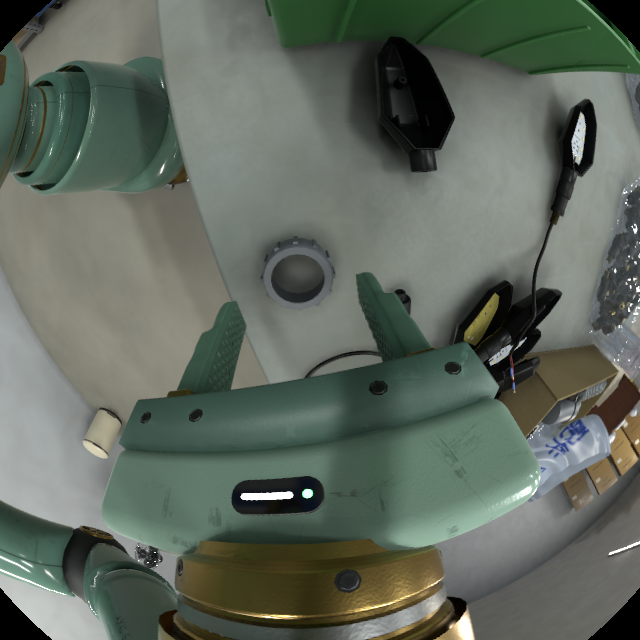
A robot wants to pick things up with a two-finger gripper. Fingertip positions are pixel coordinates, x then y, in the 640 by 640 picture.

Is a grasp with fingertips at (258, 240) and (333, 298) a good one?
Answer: Yes

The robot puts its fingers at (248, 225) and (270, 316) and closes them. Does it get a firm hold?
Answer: No

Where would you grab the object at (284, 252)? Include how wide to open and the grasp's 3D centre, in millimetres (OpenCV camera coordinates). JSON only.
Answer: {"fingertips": [[249, 271], [346, 271]], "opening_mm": 74, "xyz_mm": [-17, -37, 186]}

